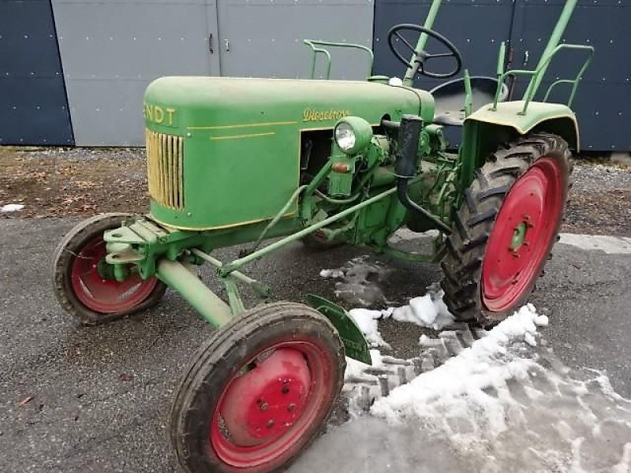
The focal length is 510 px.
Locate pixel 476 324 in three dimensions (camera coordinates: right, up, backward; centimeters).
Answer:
(90, -49, -284)

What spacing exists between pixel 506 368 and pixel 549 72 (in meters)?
5.27

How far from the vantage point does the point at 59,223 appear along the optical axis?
4.57m

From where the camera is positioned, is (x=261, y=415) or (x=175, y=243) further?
(x=175, y=243)

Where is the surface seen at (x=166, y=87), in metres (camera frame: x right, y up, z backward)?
(-0.63, 0.63, -2.15)

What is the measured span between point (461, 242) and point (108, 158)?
5.72m

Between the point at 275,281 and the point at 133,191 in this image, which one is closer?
the point at 275,281

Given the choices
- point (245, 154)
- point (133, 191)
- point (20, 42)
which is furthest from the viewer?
point (20, 42)

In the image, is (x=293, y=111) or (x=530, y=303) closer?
(x=293, y=111)

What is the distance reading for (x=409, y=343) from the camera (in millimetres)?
2869

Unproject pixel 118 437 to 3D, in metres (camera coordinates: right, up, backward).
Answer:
(-0.84, -0.86, -2.17)

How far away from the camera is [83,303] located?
111 inches

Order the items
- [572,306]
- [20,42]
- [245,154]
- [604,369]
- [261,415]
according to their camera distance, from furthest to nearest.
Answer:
[20,42] > [572,306] > [604,369] > [245,154] > [261,415]

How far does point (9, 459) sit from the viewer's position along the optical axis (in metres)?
2.04

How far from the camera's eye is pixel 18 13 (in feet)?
22.4

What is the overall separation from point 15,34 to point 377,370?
706 centimetres

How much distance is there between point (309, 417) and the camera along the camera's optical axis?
209 cm

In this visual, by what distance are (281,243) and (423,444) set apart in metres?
1.06

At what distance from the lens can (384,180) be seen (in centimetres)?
291

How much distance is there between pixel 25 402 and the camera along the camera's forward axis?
2350 millimetres

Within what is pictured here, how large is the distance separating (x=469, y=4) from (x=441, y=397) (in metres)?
5.62

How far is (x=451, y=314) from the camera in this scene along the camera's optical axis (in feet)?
9.71

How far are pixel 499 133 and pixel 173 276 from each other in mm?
2002
